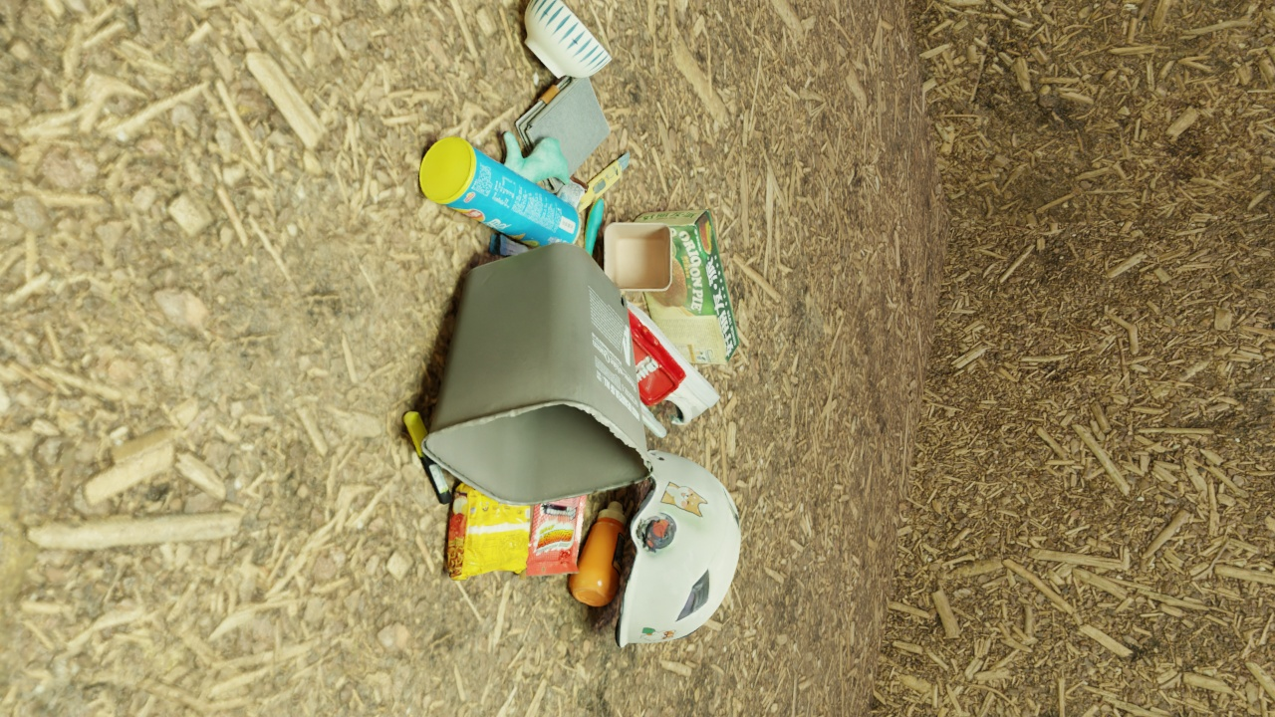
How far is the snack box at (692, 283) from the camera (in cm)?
138.5
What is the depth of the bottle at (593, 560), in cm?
125.0
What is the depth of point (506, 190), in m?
0.987
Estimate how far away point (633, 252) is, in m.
1.212
